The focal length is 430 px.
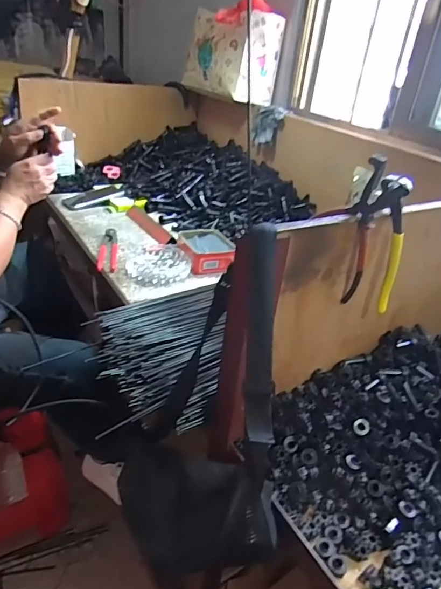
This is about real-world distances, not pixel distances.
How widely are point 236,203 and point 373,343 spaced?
71.1cm

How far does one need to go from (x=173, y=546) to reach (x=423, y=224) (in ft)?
1.628

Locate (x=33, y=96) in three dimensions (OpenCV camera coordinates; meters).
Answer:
(-0.590, -0.624, 1.391)

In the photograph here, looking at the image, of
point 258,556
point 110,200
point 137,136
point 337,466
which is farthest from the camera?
point 137,136

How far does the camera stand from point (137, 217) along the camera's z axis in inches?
46.52

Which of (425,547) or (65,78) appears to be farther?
(65,78)

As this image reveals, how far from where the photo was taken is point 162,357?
61.0 cm

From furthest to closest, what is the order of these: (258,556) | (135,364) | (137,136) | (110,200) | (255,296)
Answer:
(137,136)
(110,200)
(135,364)
(258,556)
(255,296)

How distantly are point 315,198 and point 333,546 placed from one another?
0.959m

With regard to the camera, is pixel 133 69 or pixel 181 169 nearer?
pixel 181 169

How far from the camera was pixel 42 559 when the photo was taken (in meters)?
1.154

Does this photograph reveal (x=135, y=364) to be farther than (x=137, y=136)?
No

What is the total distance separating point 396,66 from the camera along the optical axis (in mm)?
1273

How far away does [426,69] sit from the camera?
3.321ft

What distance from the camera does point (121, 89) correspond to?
1.500m

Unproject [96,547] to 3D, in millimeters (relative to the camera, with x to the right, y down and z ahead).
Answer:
(-339, 691, 1178)

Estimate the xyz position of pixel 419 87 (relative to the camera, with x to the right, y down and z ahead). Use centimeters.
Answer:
(47.3, -49.2, 102.8)

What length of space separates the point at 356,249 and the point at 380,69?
1085 millimetres

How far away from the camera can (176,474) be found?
0.504 meters

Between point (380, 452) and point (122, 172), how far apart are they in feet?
4.254

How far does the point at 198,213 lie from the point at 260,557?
0.925m

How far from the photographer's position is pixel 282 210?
1229 mm

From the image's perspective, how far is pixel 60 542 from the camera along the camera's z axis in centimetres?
120.2
